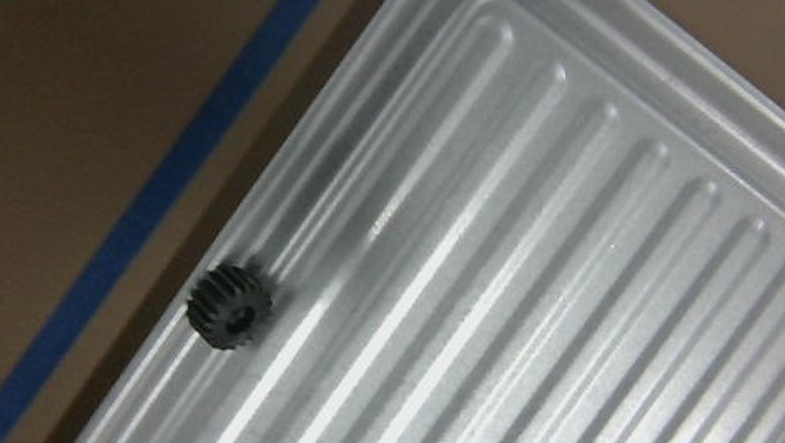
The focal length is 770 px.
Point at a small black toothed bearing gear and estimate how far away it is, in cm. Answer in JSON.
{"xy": [230, 302], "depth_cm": 21.4}
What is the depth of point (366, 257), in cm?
23.5
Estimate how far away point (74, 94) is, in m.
0.227
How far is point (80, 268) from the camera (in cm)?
23.0
